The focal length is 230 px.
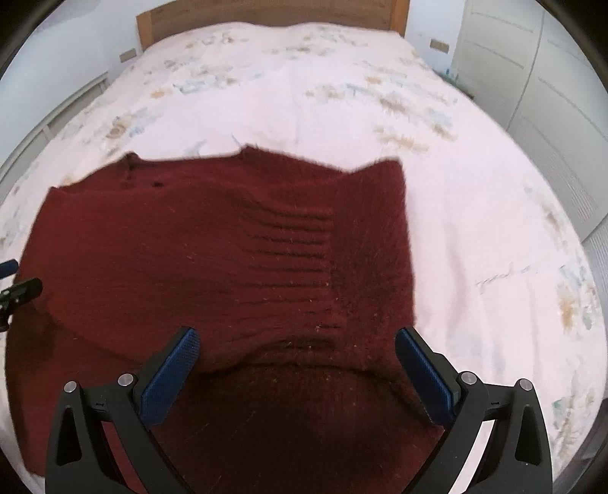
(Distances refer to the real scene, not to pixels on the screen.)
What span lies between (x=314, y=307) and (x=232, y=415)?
89 millimetres

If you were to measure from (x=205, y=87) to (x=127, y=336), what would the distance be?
538mm

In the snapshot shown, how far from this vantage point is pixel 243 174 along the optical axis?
216 millimetres

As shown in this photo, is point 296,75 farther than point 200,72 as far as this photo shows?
No

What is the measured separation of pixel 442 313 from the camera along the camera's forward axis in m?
0.159

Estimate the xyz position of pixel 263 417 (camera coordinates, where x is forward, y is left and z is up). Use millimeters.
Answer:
(118, 22, -97)

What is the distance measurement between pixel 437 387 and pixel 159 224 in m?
0.220

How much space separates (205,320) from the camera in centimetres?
14.0

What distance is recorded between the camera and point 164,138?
0.278 meters

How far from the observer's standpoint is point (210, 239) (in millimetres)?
167

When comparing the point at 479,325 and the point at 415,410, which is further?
the point at 479,325

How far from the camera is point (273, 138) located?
0.265 metres

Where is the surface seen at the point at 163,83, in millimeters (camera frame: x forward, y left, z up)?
(484, 427, 548)

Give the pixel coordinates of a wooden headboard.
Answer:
[265,15]

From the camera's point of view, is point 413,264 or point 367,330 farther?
point 413,264

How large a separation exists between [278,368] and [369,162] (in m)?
0.229

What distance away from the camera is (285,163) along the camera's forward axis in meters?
0.217

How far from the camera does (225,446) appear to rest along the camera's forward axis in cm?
10.6
